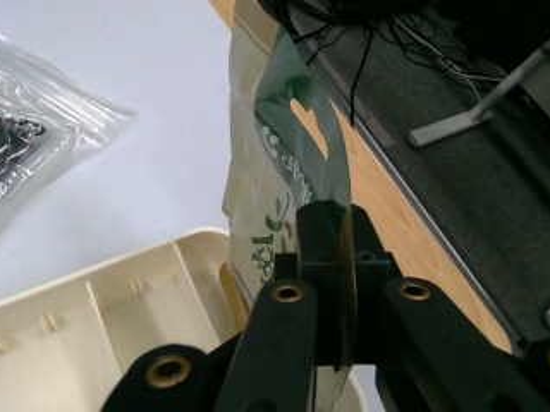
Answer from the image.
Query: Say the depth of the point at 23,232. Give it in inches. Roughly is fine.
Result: 10 in
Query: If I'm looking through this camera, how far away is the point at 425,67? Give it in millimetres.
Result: 1651 mm
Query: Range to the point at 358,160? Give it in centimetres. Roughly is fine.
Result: 39 cm
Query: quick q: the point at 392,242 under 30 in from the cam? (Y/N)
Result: Y
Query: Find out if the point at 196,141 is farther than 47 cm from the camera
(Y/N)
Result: N
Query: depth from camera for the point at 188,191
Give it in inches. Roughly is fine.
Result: 12 in
